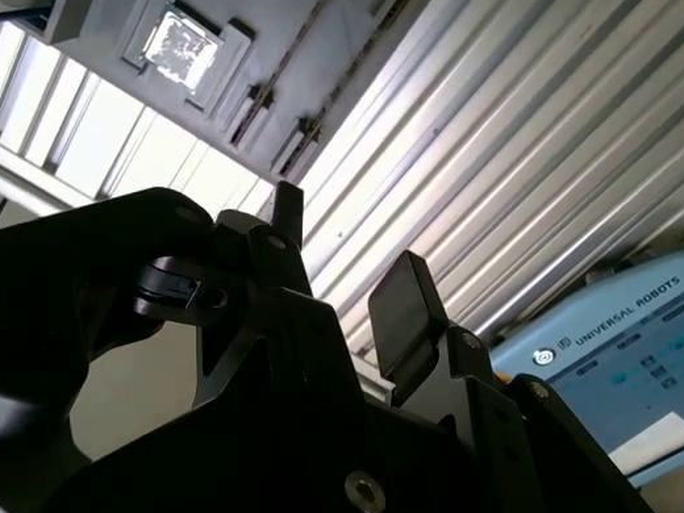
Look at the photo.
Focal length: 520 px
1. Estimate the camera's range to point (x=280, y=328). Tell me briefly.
Somewhere near 87 mm.
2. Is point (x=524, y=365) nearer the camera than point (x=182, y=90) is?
no
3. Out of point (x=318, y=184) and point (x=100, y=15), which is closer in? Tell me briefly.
That's point (x=100, y=15).
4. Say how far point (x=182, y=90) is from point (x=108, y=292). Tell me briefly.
Looks like 257 mm.
